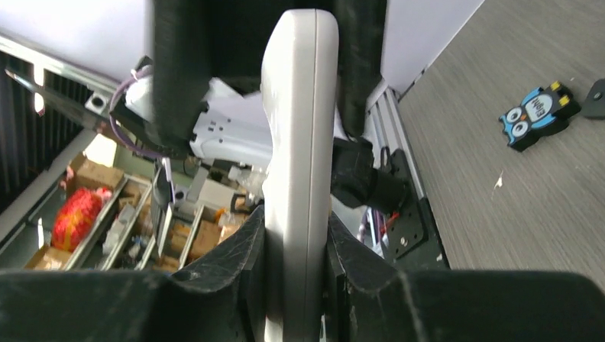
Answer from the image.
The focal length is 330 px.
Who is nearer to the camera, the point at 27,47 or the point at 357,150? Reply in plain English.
I'd say the point at 357,150.
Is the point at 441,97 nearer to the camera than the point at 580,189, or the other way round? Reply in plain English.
The nearer one is the point at 580,189.
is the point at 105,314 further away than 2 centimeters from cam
yes
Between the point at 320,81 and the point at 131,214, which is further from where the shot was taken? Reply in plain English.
The point at 131,214 is deeper.
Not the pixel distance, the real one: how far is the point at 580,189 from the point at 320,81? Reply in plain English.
Approximately 32.1 centimeters.
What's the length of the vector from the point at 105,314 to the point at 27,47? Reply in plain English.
Looks like 92.6 centimeters.
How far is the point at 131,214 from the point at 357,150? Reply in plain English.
That's roughly 372.9 centimeters.
